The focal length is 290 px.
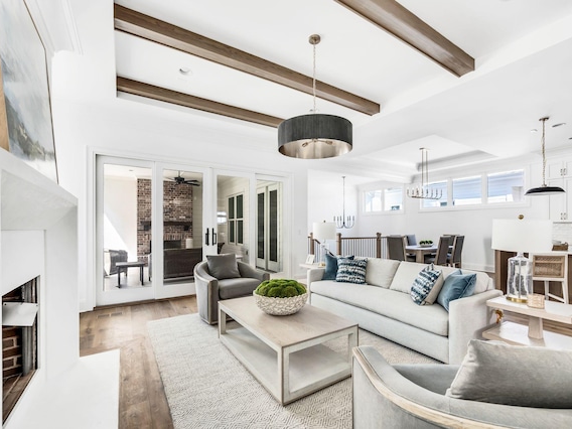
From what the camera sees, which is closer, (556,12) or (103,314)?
(556,12)

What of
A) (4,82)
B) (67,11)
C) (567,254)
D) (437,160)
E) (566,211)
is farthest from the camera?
(437,160)

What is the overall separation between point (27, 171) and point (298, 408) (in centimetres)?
193

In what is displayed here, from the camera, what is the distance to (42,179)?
1.30m

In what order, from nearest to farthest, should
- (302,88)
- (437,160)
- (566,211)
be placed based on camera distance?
(302,88), (566,211), (437,160)

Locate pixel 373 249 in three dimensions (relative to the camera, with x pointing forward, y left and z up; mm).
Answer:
(7827, -2324, -927)

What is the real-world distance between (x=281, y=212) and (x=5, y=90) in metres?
4.78

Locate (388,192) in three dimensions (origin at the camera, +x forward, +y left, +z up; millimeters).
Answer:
(9473, -3302, 698)

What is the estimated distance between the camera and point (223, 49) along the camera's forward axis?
8.88ft

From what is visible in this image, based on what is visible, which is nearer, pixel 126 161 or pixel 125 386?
pixel 125 386

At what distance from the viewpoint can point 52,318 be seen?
2046 mm

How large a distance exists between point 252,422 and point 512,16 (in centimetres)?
349

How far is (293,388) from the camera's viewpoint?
201 centimetres

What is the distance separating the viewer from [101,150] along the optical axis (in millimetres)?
4054

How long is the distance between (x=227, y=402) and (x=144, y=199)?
3.36 metres

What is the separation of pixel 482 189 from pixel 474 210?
0.54 metres

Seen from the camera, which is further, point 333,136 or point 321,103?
point 321,103

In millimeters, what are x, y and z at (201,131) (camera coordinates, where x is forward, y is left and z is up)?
(4757, 1352, 1337)

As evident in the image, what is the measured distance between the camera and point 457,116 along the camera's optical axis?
3.88m

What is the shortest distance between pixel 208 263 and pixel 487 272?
6422 millimetres

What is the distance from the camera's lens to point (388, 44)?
2695 mm

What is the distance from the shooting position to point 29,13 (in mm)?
1781

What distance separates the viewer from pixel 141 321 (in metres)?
3.58
